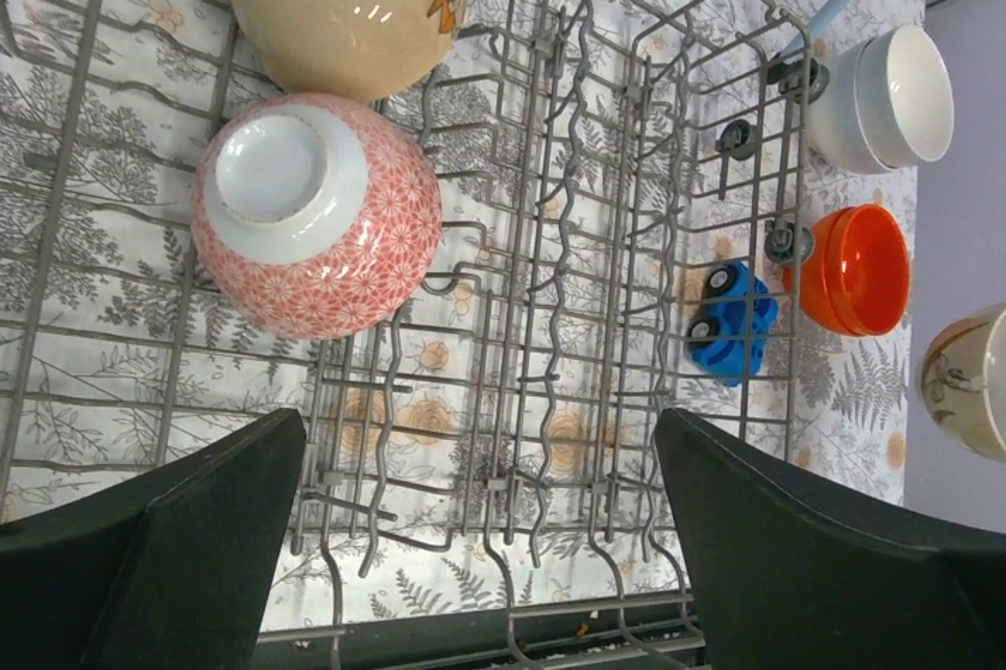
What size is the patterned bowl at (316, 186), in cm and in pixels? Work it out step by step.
Real span: about 10.0 cm
Opposite edges: (227, 126), (403, 302)
Span in the image = sqrt((403 - 227)^2 + (302 - 126)^2) = 249 px
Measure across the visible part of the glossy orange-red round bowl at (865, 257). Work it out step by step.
Real span: about 11.0 cm
Opposite edges: (866, 205), (866, 333)
Span in the image = 333 - 205 = 128 px
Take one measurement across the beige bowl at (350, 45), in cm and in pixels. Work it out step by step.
Real span: about 9.0 cm
Opposite edges: (253, 47), (449, 47)
Span in the image = 449 - 253 = 196 px
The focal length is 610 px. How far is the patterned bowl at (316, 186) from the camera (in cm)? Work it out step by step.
Depth = focal length * real span / span in the image = 610 * 10.0 / 249 = 24.5 cm
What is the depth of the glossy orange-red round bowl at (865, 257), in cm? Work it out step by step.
Depth = focal length * real span / span in the image = 610 * 11.0 / 128 = 52.4 cm
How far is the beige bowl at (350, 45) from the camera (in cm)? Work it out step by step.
Depth = focal length * real span / span in the image = 610 * 9.0 / 196 = 28.0 cm
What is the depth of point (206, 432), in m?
0.299
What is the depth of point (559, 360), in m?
0.416
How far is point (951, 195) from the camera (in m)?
0.727
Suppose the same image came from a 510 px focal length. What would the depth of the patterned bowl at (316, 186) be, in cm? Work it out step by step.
Depth = focal length * real span / span in the image = 510 * 10.0 / 249 = 20.5 cm
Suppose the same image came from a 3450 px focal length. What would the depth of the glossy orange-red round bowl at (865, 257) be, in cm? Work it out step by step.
Depth = focal length * real span / span in the image = 3450 * 11.0 / 128 = 296.5 cm
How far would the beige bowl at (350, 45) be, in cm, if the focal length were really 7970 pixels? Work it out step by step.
Depth = focal length * real span / span in the image = 7970 * 9.0 / 196 = 366.0 cm
